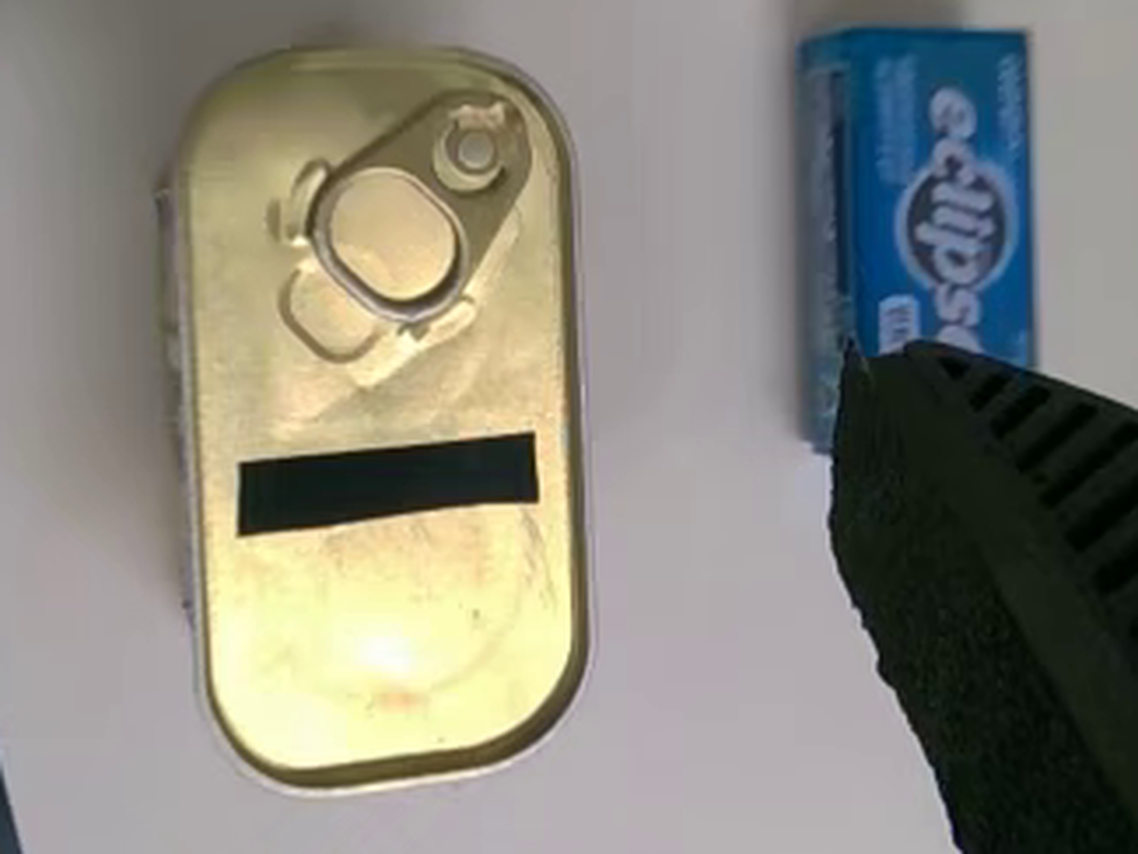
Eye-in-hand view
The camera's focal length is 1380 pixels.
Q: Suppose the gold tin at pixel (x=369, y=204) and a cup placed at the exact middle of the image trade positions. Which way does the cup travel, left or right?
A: left
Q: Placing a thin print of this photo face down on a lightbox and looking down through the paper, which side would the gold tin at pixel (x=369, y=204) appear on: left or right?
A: right
